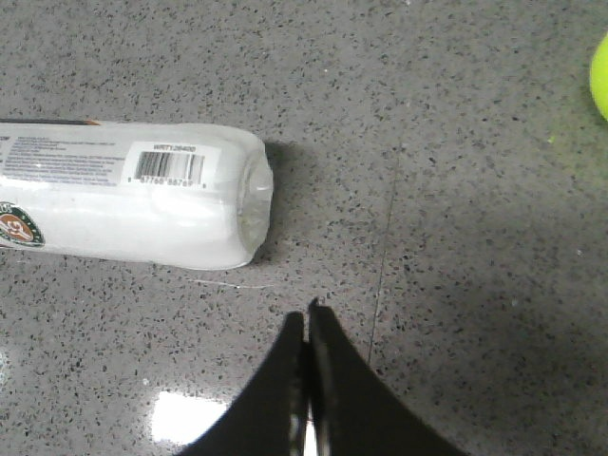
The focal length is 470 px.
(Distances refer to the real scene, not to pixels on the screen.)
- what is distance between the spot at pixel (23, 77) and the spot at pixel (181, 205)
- Approximately 21.9 centimeters.
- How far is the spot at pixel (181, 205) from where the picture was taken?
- 21.0 centimeters or so.
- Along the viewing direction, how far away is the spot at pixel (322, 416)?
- Depth: 8.3 centimeters.
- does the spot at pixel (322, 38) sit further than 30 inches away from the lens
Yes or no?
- No.
